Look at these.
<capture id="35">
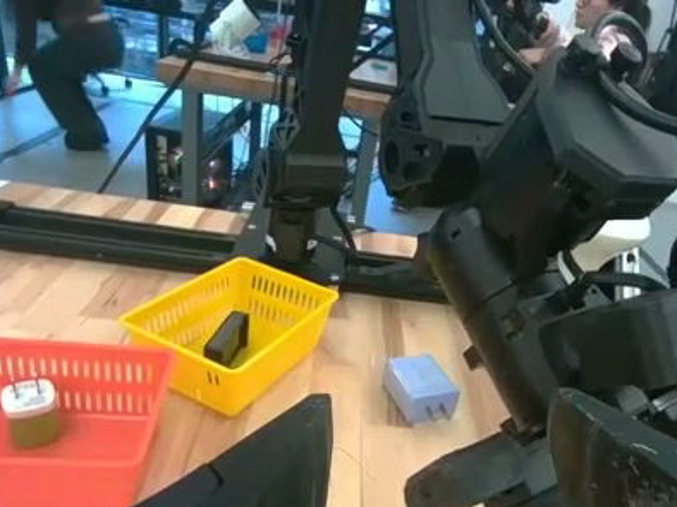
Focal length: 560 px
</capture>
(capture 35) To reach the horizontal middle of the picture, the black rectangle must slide right.
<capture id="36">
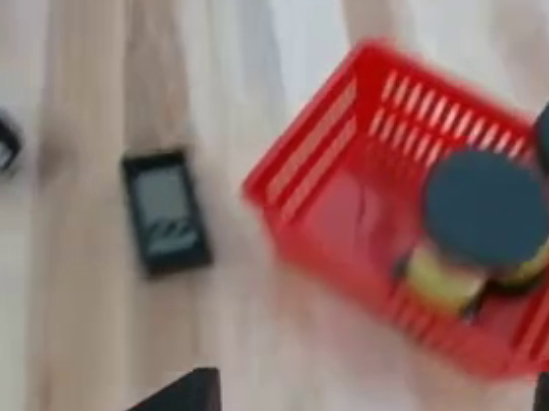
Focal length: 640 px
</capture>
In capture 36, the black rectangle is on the left.
